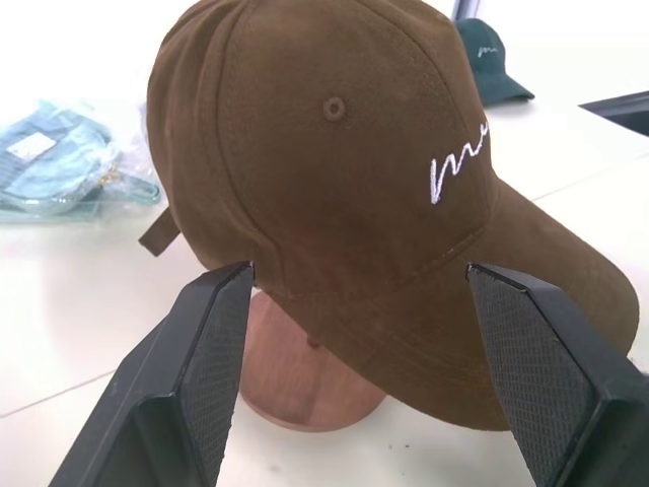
Which of these is closer to the viewer: the surface at [593, 263] or the surface at [382, 311]? Answer: Of the surface at [593, 263] and the surface at [382, 311], the shallower in depth is the surface at [382, 311].
Distance, the surface at [269, 339] to the surface at [517, 349]? Answer: distance from the surface at [269, 339] to the surface at [517, 349] is roughly 259 millimeters
How do the surface at [269, 339] and the surface at [241, 273] compare, which is closer to the camera? Answer: Between the surface at [269, 339] and the surface at [241, 273], the one more in the foreground is the surface at [241, 273].
Checking: how far is the surface at [99, 216] from my camera right now? Answer: The camera is separated from the surface at [99, 216] by 426 millimeters.
What's the depth of the surface at [517, 349] in this frame? Answer: In camera coordinates, the surface at [517, 349] has a depth of 80 millimeters.
What's the range from the camera to the surface at [270, 288]? Answer: The distance between the lens and the surface at [270, 288] is 153 millimeters.
